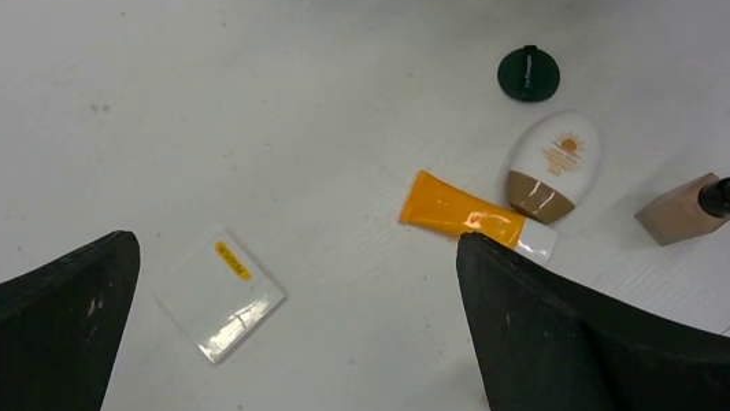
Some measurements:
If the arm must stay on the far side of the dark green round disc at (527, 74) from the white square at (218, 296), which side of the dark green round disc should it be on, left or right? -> right
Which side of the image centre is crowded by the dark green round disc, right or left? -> right
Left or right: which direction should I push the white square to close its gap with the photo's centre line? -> right
